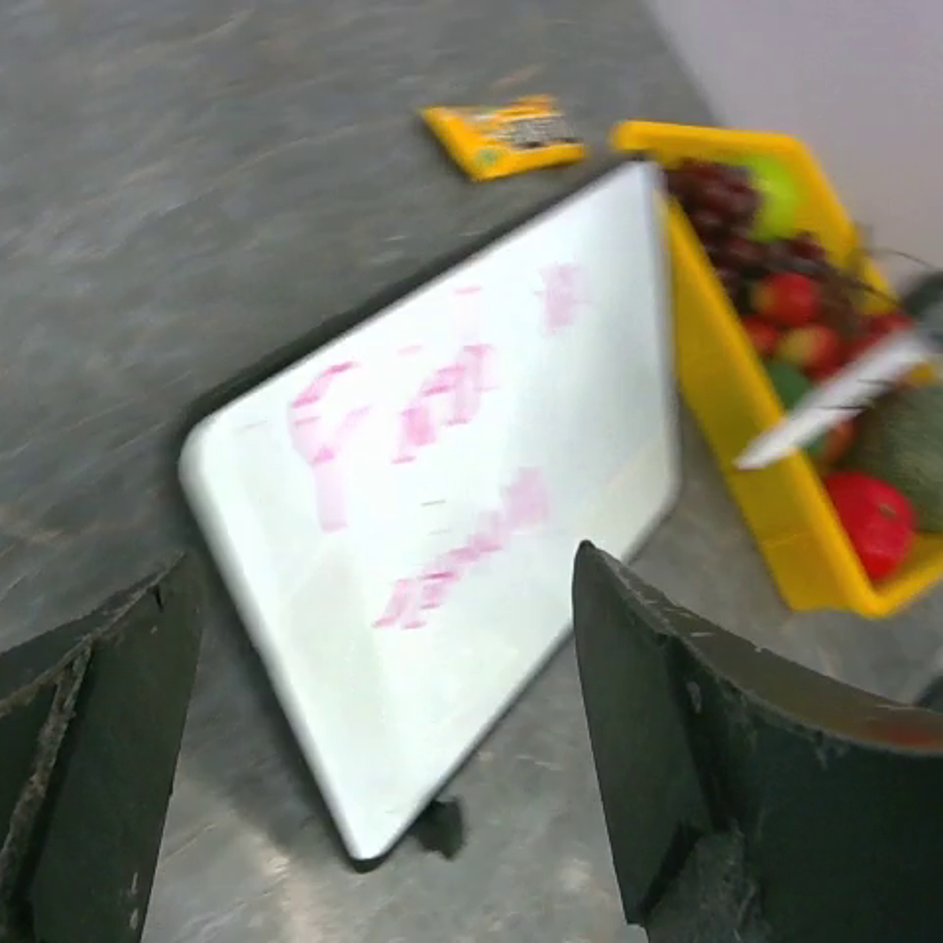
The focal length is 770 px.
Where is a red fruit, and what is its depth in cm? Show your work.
Location: (877, 515)
Edge pixels: (855, 472), (900, 562)
Size in the image = sqrt((900 - 855)^2 + (562 - 472)^2) = 101 px
Physical size: about 6.2 cm
Depth = focal length * physical size / size in the image = 770 * 6.2 / 101 = 47.3 cm
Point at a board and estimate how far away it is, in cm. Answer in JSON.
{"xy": [395, 499], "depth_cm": 26.8}
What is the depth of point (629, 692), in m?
0.110
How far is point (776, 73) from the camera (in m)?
0.724
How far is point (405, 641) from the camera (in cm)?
28.3
